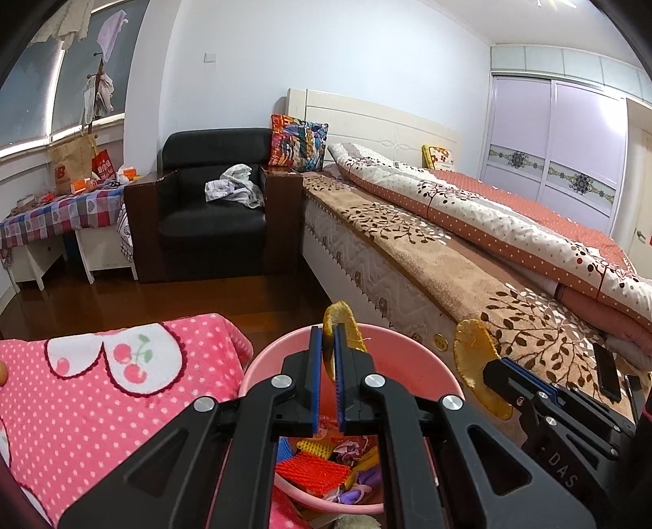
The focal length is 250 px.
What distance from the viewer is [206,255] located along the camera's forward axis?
1.154m

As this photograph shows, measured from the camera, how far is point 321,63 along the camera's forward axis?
1449 mm

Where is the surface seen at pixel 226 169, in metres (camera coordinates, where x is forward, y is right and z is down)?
(1.391, -0.624, -0.620)

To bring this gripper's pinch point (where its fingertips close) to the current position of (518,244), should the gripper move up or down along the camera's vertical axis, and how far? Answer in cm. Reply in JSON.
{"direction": "up", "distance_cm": 9.5}

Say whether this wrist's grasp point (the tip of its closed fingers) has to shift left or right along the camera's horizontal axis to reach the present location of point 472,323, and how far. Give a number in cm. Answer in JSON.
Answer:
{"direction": "right", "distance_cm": 9.1}

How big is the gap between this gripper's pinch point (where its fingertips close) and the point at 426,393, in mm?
213

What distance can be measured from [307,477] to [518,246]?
0.660 m

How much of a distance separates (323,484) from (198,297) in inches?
42.73

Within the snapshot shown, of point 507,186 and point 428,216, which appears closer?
point 428,216

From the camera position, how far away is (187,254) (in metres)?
1.110

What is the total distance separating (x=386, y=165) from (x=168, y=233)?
1190 millimetres

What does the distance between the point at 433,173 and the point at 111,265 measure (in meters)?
2.193

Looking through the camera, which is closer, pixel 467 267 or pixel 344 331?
pixel 344 331

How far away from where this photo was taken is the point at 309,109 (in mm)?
1511

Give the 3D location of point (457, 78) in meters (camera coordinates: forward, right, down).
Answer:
(1.801, 1.372, -1.998)

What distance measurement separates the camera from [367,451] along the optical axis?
1.016 feet

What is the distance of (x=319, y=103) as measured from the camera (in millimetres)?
1511

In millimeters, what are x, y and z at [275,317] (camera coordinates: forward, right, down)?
(1068, -226, 215)

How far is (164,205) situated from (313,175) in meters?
0.886

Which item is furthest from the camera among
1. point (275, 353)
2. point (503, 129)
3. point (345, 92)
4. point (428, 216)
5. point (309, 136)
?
point (503, 129)

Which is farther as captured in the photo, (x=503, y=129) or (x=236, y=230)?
(x=503, y=129)

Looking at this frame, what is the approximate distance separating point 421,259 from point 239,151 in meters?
1.360

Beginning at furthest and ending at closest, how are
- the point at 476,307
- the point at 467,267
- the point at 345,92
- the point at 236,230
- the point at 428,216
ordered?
the point at 345,92, the point at 236,230, the point at 428,216, the point at 467,267, the point at 476,307

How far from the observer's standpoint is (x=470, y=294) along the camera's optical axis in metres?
0.444

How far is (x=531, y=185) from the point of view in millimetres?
1893

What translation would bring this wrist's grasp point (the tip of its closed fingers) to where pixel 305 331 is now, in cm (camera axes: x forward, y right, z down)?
(15.4, -2.5, 3.8)

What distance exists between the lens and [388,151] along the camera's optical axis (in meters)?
1.852
